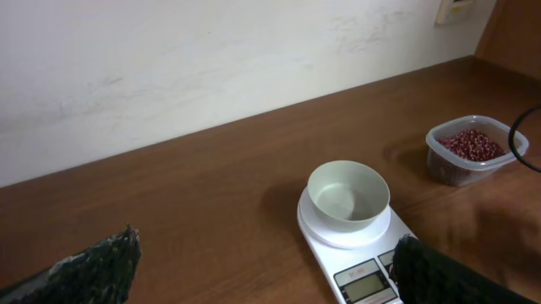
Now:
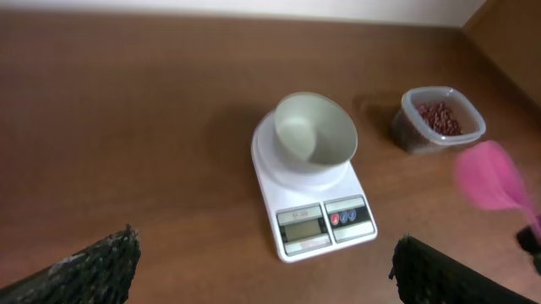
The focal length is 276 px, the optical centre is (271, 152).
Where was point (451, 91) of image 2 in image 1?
[475, 118]
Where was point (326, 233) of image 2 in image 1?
[390, 287]
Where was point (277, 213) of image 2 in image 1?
[334, 274]
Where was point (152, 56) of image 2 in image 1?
[204, 164]
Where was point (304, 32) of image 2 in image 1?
[322, 108]
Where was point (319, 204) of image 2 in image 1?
[373, 258]
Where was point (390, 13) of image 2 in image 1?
[395, 68]
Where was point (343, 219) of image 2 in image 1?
hidden
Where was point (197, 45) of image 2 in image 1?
[236, 146]
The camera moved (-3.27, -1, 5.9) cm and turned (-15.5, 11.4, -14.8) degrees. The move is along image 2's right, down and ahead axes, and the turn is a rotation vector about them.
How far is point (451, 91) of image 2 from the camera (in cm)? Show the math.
In image 1: (475, 118)
Lens distortion: small
With the camera's turn undone = (475, 118) rotated by (15.5, -11.4, 14.8) degrees = (418, 92)
Disparity in x = 418 - 451 = -33 px
Pixels from centre = 418 - 271 = 147 px
Depth = (focal length × move right - pixels from centre × move ahead) / disparity = (276 × (-3.27) - 147 × 5.9) / (-33) = (-902.52 - 867.3) / (-33) = -1769.82 / (-33) = 53.6 cm
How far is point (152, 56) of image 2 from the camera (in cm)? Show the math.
In image 1: (204, 164)
Lens distortion: small
With the camera's turn undone = (204, 164) rotated by (15.5, -11.4, 14.8) degrees = (148, 59)
Disparity in x = 148 - 152 = -4 px, too small to triangulate
Depth ≈ 47.3 cm
